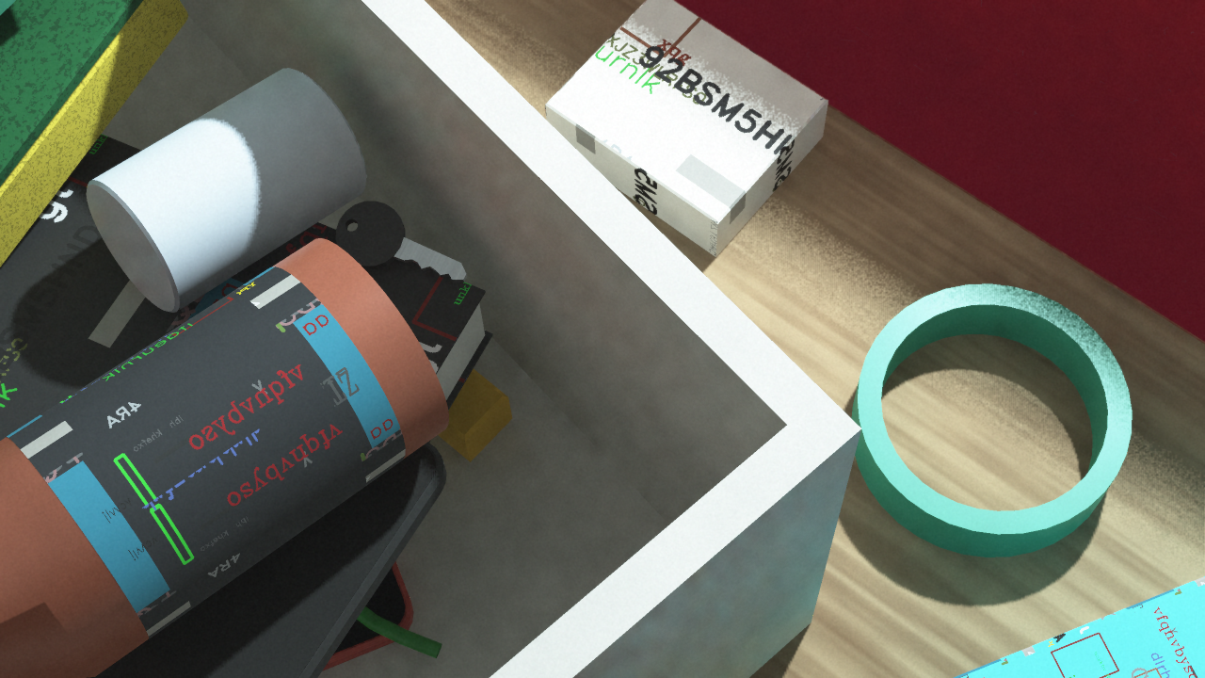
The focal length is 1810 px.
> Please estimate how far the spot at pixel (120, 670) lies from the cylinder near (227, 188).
14.3 cm.
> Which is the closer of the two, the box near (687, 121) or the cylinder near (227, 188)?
The cylinder.
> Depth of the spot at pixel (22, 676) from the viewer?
45.5 cm.
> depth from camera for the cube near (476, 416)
61.6 cm.
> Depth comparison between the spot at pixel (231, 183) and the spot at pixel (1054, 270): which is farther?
The spot at pixel (1054, 270).
